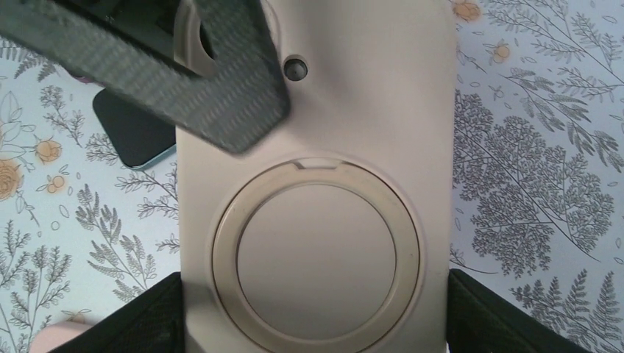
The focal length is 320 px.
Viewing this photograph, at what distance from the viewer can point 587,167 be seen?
0.753 feet

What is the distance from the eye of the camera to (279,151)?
0.086 meters

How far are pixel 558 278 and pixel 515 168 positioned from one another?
81mm

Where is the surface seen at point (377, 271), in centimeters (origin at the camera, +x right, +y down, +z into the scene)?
(1.7, 2.5, 8.6)

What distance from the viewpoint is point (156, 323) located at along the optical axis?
7.4cm

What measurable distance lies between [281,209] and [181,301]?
0.126 ft

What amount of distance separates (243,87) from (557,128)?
26.4cm

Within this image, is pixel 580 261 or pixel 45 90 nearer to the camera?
pixel 580 261

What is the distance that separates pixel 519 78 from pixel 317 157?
0.235 meters

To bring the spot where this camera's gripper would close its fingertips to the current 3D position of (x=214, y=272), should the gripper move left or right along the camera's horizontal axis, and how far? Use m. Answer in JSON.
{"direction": "left", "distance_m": 0.028}

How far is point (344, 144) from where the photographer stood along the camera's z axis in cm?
8.6

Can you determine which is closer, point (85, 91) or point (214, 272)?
point (214, 272)

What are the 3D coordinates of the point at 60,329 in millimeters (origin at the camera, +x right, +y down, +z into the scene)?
(-164, 98, 204)

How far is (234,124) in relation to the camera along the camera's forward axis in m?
0.064

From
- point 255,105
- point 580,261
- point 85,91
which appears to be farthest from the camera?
point 85,91

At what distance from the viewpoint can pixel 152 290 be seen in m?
0.079

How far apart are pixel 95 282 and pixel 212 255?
0.188 metres

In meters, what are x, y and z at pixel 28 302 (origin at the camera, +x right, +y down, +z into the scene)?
(-0.195, 0.084, 0.215)

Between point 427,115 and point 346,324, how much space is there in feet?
0.200

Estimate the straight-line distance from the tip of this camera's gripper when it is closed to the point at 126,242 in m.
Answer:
0.185

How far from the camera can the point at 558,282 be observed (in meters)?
0.215

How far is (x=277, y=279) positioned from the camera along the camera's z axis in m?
0.085

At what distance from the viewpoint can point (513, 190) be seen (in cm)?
22.7

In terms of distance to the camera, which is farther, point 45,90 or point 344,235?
point 45,90

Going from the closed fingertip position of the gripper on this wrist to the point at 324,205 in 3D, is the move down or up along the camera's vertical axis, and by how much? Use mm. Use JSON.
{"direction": "up", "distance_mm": 27}

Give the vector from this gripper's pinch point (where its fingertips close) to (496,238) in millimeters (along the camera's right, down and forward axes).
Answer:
(127, 8, 125)

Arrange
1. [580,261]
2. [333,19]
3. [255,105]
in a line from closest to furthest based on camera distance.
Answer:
[255,105] < [333,19] < [580,261]
